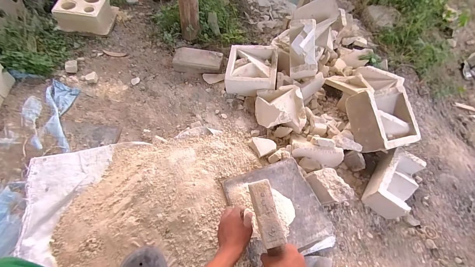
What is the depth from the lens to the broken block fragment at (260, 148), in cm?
77.8
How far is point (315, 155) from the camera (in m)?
0.756
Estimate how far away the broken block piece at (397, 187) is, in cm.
73.8
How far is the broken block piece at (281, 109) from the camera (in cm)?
85.1
